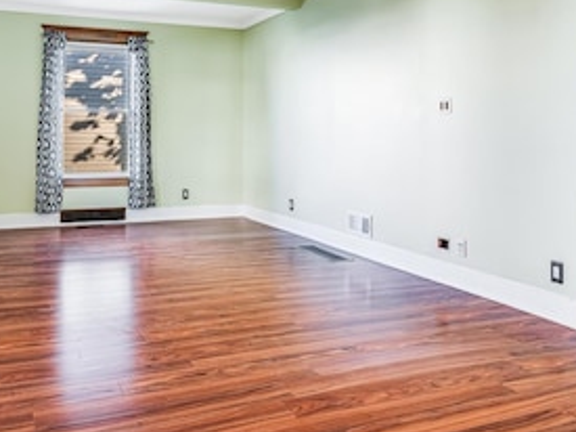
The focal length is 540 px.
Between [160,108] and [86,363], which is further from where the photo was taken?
[160,108]

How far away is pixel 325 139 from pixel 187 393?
3.50m

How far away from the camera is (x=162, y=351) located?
2.71 metres

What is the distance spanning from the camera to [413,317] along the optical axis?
11.3ft

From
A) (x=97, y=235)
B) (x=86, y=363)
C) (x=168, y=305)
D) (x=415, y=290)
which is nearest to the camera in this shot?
(x=86, y=363)

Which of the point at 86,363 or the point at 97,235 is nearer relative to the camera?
the point at 86,363

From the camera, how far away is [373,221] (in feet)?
15.9

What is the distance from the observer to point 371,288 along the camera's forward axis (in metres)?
4.03

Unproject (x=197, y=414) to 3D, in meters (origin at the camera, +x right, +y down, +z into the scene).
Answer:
(-0.36, 0.74, 2.15)

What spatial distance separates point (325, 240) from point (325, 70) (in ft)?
5.50

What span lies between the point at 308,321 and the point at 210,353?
734mm

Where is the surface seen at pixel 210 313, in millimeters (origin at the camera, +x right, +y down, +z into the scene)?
(-493, 566, 3315)

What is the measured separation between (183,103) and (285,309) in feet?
12.9

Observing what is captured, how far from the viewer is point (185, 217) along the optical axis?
6.80 metres

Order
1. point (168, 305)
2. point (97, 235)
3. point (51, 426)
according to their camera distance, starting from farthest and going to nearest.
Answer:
point (97, 235), point (168, 305), point (51, 426)

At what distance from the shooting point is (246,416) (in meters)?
2.17

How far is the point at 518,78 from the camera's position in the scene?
3.50m

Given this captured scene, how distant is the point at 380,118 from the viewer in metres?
4.65

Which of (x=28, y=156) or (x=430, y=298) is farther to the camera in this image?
(x=28, y=156)

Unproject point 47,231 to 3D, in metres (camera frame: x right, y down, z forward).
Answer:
(-2.67, 0.17, 5.64)

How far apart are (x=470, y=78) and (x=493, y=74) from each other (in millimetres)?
183

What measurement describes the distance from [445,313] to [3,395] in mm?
2508

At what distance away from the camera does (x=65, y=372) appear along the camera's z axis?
2406 mm
